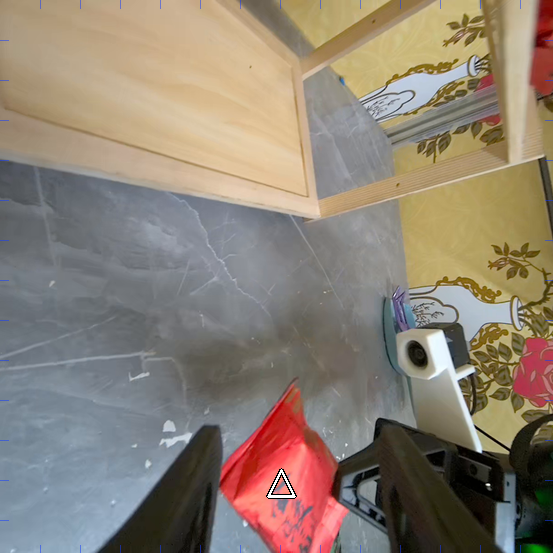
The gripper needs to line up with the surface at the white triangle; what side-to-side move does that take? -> left by 7 mm
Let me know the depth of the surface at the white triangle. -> approx. 154 mm
